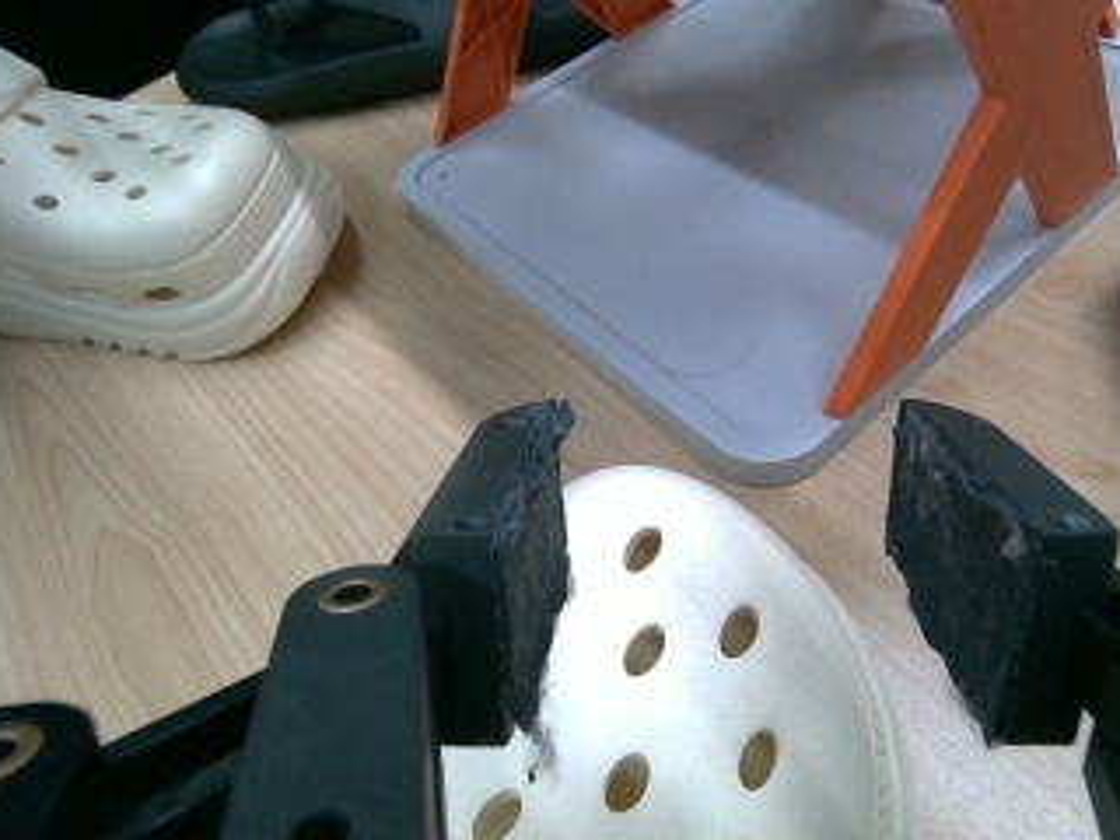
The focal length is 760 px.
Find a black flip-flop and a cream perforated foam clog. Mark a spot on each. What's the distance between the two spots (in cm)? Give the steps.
Black flip-flop: at (295, 57), depth ≈ 41.2 cm
Cream perforated foam clog: at (134, 222), depth ≈ 26.1 cm
Difference across the image ≈ 13.1 cm
Depth difference = 41.2 - 26.1 = 15.1 cm
Straight-line distance = √(difference across the image² + depth difference²) = √(13.1² + 15.1²) = 20.0 cm
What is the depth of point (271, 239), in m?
0.28
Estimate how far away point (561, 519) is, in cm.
9.3
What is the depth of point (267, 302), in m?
0.29
